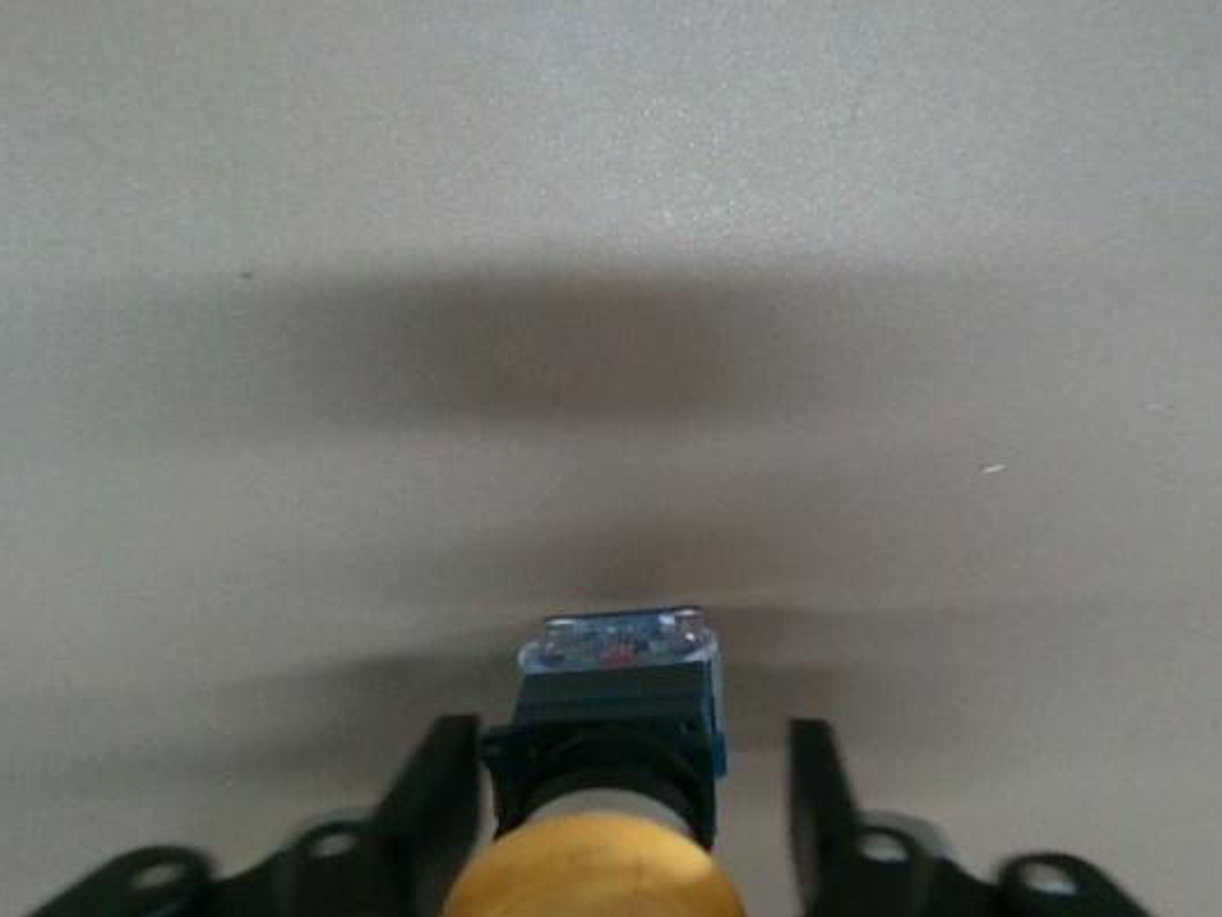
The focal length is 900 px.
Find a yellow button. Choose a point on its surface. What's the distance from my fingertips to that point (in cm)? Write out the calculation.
Where the fingertips would meet: at (640, 768), depth ≈ 16.4 cm
Yellow button: at (601, 865), depth ≈ 10.6 cm
Ahead = object depth − fingertip depth = 10.6 − 16.4 = -5.8 cm
Right of the fingertips ≈ -0.1 cm
Down from the fingertips ≈ -0.9 cm
Straight-line distance = √(ahead² + right² + down²) = √((-5.8)² + (-0.1)² + (-0.9)²) = 5.9 cm
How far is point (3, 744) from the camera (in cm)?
18.0
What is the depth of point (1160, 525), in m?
0.180
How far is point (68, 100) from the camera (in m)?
0.157
